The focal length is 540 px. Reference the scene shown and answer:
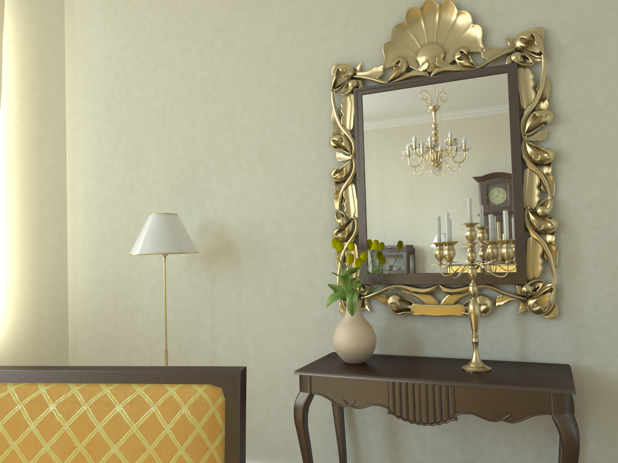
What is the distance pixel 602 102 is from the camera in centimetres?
243

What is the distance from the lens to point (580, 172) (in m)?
2.46

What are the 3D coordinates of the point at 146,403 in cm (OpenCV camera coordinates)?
(-31, 32, 101)

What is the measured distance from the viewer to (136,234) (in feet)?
11.5

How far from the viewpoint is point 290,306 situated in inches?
120

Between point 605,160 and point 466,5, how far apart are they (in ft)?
3.34

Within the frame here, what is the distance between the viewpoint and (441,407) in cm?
217

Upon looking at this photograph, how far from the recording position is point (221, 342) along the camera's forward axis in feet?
10.6

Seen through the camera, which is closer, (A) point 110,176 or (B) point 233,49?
(B) point 233,49

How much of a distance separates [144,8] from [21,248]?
181 centimetres

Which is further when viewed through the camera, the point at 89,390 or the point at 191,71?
the point at 191,71

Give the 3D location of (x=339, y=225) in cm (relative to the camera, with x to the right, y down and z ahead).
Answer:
(16, -3, 287)

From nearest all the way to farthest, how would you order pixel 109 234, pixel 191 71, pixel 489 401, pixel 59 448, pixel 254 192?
pixel 59 448
pixel 489 401
pixel 254 192
pixel 191 71
pixel 109 234

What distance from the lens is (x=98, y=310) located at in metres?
3.63

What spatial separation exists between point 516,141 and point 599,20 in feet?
2.12

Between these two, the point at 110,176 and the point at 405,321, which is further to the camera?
the point at 110,176

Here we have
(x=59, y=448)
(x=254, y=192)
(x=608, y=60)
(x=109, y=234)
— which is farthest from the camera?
(x=109, y=234)

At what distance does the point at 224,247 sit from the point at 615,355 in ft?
6.92

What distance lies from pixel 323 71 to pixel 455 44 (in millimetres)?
724

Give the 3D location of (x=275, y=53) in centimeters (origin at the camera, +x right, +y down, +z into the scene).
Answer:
(-20, -104, 312)

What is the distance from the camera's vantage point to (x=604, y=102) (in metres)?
2.42

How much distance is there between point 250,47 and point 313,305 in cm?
157

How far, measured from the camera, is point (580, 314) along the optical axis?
8.02 ft
